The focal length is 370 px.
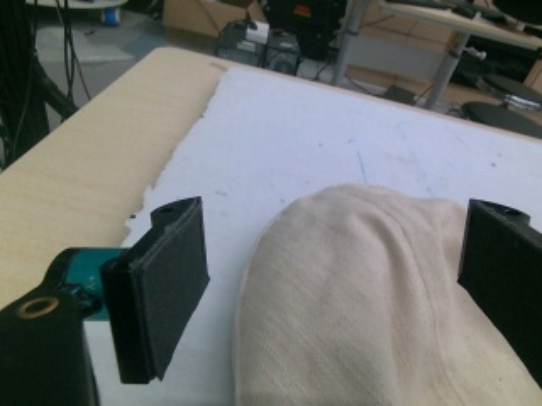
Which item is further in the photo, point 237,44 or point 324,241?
point 237,44

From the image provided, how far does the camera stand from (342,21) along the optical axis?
2.534 metres

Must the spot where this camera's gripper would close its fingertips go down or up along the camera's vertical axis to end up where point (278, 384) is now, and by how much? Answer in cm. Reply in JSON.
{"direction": "down", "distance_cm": 4.5}

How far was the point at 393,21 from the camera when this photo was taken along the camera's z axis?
2.363 metres

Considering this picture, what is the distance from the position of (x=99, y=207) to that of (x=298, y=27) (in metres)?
2.711

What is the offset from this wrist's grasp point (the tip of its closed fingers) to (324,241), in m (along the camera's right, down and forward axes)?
(0.003, 0.008, 0.032)

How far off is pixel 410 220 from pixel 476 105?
1362 mm

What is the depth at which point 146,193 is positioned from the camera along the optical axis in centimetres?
21.3

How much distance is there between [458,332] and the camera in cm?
15.3

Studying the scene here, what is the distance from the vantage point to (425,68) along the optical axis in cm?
189.3

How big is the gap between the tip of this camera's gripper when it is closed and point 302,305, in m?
0.030

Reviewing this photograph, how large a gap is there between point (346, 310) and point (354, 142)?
0.221m

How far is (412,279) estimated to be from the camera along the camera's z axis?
0.454 feet

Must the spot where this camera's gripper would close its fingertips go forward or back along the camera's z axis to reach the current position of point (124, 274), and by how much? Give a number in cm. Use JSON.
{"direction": "back", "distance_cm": 4.5}

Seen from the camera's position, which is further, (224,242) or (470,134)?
(470,134)

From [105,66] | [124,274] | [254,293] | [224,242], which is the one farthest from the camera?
[105,66]

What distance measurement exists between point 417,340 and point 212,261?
0.325 ft

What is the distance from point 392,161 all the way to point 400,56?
1.774 m

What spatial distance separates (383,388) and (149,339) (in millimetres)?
71

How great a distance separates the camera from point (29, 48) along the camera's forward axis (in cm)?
94.4

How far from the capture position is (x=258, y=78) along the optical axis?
391 mm

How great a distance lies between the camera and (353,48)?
176.2 centimetres

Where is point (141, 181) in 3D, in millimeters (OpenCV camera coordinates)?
(-82, -14, 242)

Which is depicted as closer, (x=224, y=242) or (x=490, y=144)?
(x=224, y=242)

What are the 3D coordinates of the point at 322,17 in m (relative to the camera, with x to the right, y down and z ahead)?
(0.362, -1.292, 2.529)

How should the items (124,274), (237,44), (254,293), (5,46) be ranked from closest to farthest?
1. (124,274)
2. (254,293)
3. (5,46)
4. (237,44)

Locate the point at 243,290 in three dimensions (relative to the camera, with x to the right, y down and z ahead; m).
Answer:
(-0.011, 0.034, 0.145)
